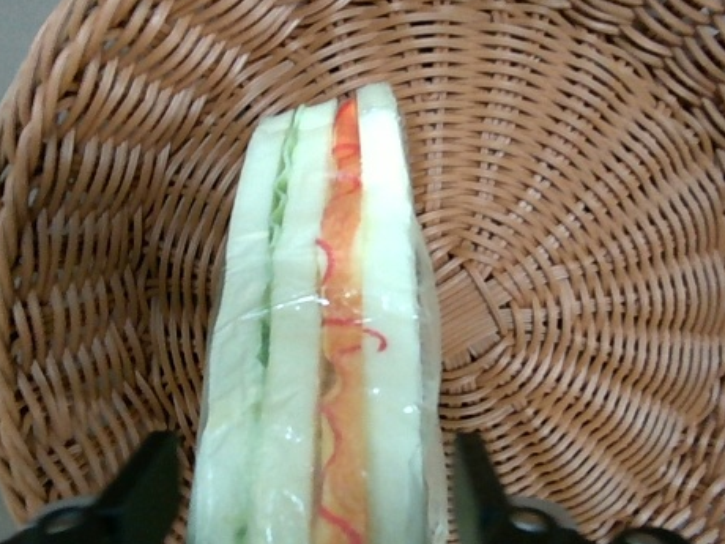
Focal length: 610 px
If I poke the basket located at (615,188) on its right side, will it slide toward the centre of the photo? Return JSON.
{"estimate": "yes"}
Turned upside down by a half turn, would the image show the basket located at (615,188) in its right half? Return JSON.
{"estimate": "no"}
